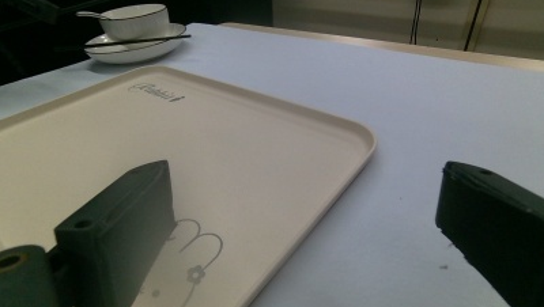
Work out which of the beige tray near column 193, row 139 and the spot at column 112, row 302 is closer to the camera. Answer in a sentence. The spot at column 112, row 302 is closer to the camera.
What's the distance from my viewpoint to the spot at column 306, row 117? No need to be exact. Tell me briefly. About 30 centimeters.
The spot at column 101, row 163 — depth? No need to be exact. Answer in a sentence. The depth is 27 centimeters.
Which one is more in the foreground, the spot at column 241, row 256 or the spot at column 124, row 110? Tell me briefly. The spot at column 241, row 256.
The spot at column 543, row 37 closer than the spot at column 235, row 112? Reply YES or NO. NO
dist the beige tray near column 193, row 139 to the spot at column 101, row 163? No need to be exact. Tell me briefly. 9 centimeters
Based on this photo, what's the distance between the spot at column 235, row 112 and the spot at column 543, row 37? No need to be exact. Tell me briefly. 141 centimeters
Estimate, in the real 3D scene, the distance from the spot at column 241, row 256 to the spot at column 306, row 117. No need to be exact. Tell me briefly. Around 16 centimeters, point to point.
